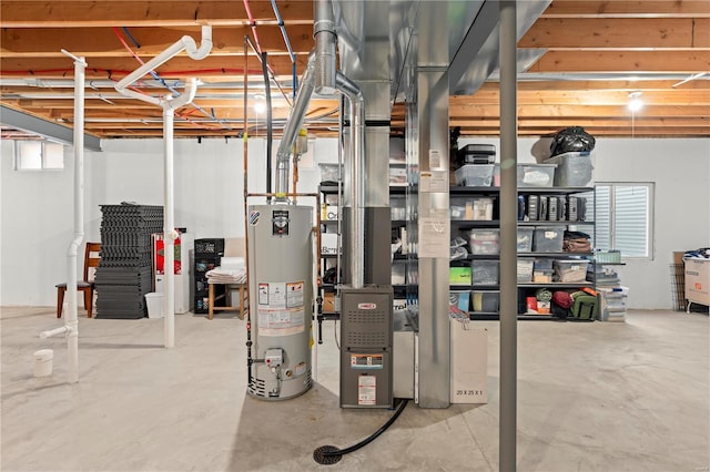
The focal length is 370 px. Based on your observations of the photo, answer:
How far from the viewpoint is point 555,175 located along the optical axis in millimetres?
5230

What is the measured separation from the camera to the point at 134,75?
297 centimetres

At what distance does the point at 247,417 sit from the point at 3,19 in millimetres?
3171

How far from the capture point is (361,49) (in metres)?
2.28

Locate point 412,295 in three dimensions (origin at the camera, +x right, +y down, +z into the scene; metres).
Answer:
(0.55, 0.58, 3.55)

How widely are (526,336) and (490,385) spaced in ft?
5.42

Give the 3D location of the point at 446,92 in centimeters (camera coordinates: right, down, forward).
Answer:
(64, -100, 255)

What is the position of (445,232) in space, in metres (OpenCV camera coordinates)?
(0.63, -0.03, 2.53)

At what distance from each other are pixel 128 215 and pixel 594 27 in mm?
5576

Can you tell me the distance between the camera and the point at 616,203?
18.8 feet

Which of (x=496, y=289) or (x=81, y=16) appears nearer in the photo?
(x=81, y=16)

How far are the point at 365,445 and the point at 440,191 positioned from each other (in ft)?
5.50

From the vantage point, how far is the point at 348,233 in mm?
2922

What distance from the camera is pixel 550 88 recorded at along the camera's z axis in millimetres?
3861

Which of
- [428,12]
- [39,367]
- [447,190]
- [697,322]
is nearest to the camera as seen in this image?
[428,12]

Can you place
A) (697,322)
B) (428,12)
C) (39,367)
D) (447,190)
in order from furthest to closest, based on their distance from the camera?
(697,322) > (39,367) > (447,190) > (428,12)

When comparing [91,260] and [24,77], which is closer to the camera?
[24,77]

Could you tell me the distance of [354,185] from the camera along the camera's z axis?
251 cm

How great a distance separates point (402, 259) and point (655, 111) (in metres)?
3.77

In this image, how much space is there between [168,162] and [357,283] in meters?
2.43

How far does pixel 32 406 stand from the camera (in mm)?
2553

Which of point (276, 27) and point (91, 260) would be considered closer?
point (276, 27)

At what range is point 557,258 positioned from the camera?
521 cm
